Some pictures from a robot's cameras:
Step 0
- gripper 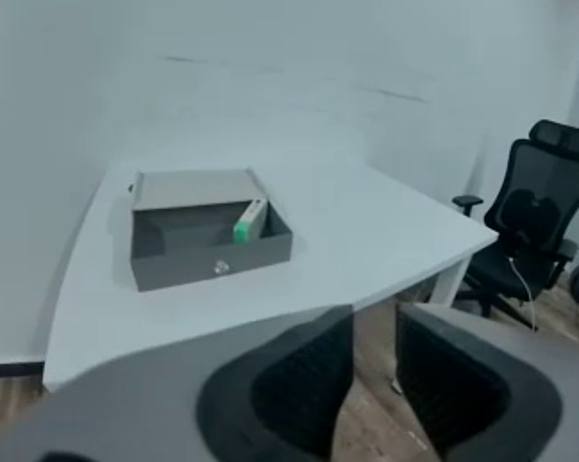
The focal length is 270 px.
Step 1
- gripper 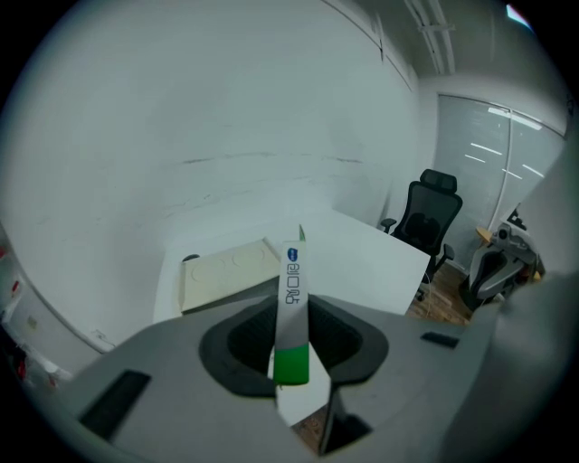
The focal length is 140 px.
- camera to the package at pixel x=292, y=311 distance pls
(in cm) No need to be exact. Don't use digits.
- Nine centimetres.
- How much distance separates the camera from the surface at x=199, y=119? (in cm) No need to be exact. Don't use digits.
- Thirty-two centimetres.
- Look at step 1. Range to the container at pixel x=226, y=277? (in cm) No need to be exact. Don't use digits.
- Twenty-six centimetres.
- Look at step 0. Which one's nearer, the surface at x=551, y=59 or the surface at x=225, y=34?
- The surface at x=225, y=34.
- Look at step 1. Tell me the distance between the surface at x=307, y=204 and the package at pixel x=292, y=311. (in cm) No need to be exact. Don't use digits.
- Sixty-six centimetres.
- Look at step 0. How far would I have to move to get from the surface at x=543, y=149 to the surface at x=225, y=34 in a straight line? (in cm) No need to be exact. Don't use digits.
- One hundred fifty-five centimetres.
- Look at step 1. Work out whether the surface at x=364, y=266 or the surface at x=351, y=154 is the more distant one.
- The surface at x=351, y=154.
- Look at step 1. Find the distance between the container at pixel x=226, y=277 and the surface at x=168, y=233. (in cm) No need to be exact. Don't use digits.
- Thirty-six centimetres.
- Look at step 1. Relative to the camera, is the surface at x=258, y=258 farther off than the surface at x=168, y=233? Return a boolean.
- False
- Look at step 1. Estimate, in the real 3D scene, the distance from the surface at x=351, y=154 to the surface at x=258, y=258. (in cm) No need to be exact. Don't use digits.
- Eighty-one centimetres.
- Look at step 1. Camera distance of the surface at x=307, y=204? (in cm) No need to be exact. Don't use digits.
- Seventy-one centimetres.
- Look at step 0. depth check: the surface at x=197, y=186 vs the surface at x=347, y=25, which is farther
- The surface at x=347, y=25.
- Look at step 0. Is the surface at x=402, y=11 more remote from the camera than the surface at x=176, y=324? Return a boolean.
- True
